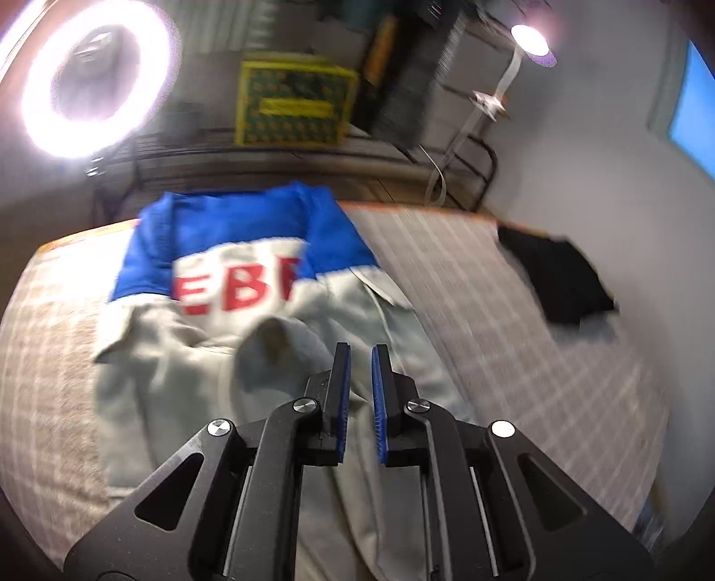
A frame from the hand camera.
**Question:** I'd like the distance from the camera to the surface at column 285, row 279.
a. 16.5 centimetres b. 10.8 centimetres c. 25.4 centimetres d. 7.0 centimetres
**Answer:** c.

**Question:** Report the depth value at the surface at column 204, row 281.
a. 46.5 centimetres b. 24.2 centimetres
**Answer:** b.

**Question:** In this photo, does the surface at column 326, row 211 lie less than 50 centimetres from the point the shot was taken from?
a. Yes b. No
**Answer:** a.

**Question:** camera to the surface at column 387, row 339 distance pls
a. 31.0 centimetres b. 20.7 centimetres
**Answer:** b.

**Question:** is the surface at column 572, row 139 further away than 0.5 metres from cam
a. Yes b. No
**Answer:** a.

